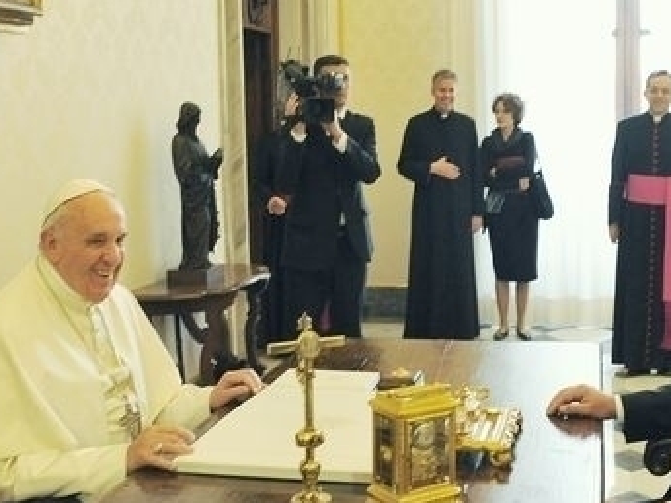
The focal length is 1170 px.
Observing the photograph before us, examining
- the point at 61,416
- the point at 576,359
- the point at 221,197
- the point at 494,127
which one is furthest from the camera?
the point at 494,127

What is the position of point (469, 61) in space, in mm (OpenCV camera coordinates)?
(856, -1218, 7432)

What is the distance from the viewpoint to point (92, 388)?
2238 mm

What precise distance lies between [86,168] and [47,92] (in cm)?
37

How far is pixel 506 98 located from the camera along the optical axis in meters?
6.45

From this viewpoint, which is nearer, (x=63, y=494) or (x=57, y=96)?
(x=63, y=494)

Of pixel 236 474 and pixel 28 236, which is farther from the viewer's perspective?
pixel 28 236

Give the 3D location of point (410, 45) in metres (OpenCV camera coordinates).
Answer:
(0.49, -1.35, 7.62)

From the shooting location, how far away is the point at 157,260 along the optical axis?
4.71m

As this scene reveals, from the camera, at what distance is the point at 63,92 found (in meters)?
3.93

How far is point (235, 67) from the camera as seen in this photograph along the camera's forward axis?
560 cm

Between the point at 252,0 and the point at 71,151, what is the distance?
2.91 meters

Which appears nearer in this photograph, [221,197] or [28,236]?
[28,236]

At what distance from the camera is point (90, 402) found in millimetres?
2232

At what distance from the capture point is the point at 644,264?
574 cm

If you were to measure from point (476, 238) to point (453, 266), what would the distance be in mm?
1190

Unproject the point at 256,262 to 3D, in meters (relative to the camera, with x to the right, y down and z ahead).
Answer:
(-0.42, 0.06, 6.32)

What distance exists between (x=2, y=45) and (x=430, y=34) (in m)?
4.43

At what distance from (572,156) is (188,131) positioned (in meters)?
3.55

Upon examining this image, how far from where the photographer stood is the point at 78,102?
4.03 m

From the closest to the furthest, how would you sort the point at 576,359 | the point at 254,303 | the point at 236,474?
the point at 236,474
the point at 576,359
the point at 254,303

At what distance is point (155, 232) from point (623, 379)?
2451 mm

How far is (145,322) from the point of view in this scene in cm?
261
